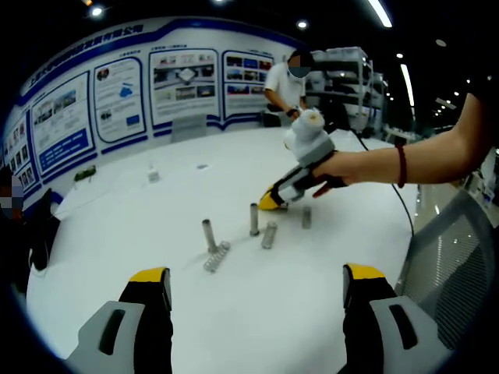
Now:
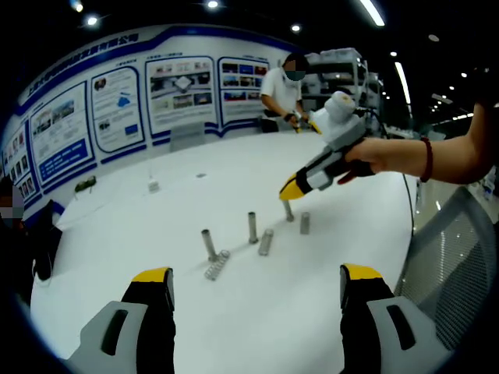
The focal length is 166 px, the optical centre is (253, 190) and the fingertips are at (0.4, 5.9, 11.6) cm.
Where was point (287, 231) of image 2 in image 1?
[289, 224]
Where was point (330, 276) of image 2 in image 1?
[331, 272]
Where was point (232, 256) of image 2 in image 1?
[233, 248]
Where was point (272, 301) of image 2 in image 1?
[273, 295]
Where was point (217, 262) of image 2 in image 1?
[217, 253]
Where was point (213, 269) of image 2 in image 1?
[213, 261]
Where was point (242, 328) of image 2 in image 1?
[242, 323]
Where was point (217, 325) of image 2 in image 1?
[216, 319]
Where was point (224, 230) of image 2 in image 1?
[225, 220]
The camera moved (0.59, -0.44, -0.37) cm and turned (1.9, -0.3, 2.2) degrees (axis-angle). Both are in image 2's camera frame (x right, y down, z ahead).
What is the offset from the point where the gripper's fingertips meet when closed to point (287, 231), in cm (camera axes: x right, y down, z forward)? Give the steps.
Match in image 1: (289, 224)
Lens distortion: small
Corrected for the turn = (289, 224) rotated by (-1.9, 0.3, -2.2) degrees = (292, 228)
Shift in x = 292 - 287 = 5 px, too small to triangulate
Depth by eye ≈ 29.1 cm
Right of the camera ≈ 6.2 cm
Down from the camera ≈ 7.3 cm
From the fingertips = (right, down, depth) - fingertips = (6.2, 7.3, 29.1) - (0.4, 5.9, 11.6) = (5.8, 1.4, 17.5) cm
If I closed now, would that point be between the fingertips? no
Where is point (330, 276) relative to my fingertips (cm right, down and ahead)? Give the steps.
Match in image 1: (331, 272)
Lens distortion: too large to triangulate
Depth by eye ≈ 19.3 cm
Right of the camera ≈ 11.0 cm
Down from the camera ≈ 12.1 cm
From the fingertips = (right, down, depth) - fingertips = (11.0, 12.1, 19.3) - (0.4, 5.9, 11.6) = (10.6, 6.2, 7.7) cm
If I closed now, would that point be between the fingertips? no
